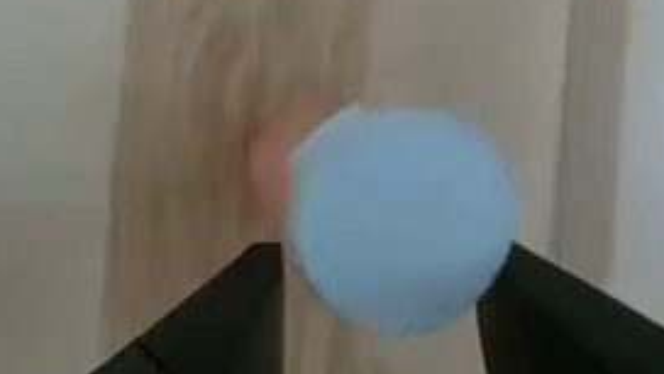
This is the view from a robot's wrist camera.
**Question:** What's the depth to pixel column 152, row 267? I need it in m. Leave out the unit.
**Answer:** 0.15

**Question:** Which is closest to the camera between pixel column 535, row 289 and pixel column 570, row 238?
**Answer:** pixel column 535, row 289

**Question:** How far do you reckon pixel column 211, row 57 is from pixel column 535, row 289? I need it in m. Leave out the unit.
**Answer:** 0.08

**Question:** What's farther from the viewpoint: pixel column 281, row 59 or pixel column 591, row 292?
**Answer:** pixel column 281, row 59

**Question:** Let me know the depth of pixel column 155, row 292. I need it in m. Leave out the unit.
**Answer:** 0.15

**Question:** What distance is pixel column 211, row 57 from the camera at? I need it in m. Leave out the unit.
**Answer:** 0.14

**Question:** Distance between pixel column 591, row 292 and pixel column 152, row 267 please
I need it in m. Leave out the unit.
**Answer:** 0.08

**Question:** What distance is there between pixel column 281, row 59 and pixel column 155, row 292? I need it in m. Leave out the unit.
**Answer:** 0.05

